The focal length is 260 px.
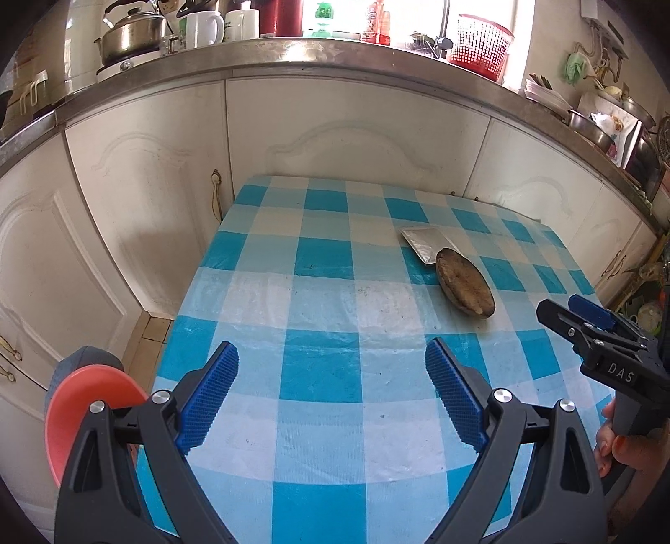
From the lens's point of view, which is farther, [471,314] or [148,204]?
[148,204]

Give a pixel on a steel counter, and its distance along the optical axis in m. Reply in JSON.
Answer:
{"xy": [292, 63], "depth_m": 0.243}

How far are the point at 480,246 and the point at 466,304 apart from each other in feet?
0.471

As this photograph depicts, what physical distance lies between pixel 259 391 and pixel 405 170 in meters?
0.369

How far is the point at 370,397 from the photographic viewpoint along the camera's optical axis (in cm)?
16.0

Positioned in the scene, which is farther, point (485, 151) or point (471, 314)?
point (485, 151)

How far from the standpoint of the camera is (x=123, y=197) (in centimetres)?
38.9

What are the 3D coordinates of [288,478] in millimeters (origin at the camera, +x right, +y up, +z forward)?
(-26, -122, 116)

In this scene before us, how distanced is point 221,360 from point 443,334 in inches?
7.05

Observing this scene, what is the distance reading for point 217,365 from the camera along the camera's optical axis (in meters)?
0.088

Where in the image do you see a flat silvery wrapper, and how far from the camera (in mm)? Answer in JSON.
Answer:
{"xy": [427, 243], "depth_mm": 274}

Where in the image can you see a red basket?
[481,45]

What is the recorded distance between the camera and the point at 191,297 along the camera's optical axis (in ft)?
0.660

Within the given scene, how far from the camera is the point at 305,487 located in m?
0.113

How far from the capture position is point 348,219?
305mm

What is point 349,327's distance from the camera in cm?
19.9

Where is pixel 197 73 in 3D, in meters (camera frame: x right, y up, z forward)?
(-0.187, 0.279, 0.239)

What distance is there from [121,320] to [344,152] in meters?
0.759

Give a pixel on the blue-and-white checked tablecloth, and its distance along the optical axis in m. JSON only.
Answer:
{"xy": [323, 368], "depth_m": 0.173}

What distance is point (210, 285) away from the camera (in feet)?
0.697

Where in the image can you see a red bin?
[67,413]
